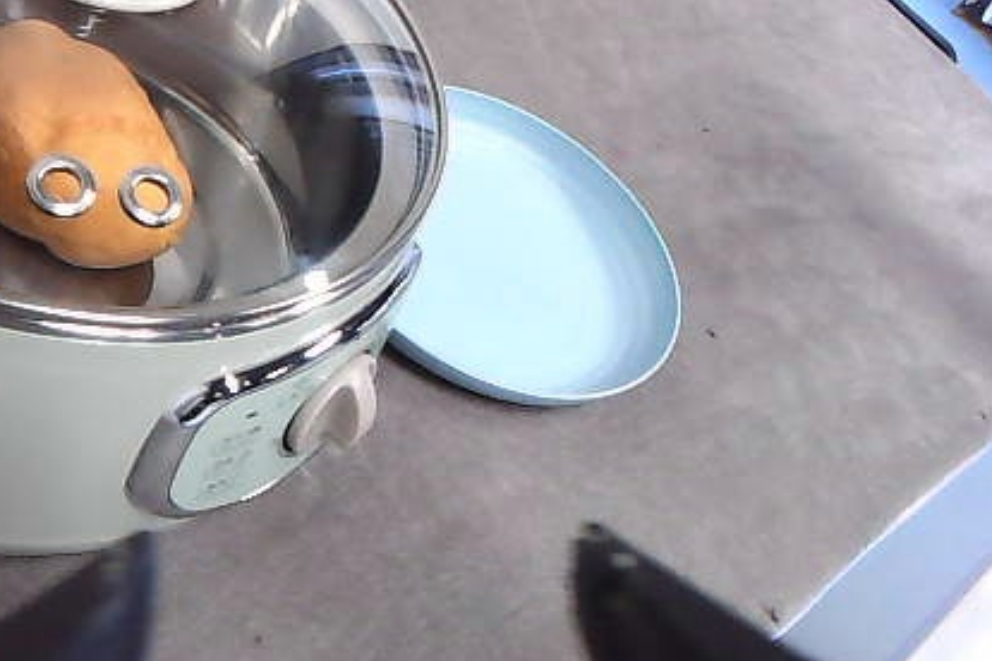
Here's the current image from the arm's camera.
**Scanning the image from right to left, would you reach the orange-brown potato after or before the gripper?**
after

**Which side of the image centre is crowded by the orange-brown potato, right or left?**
left

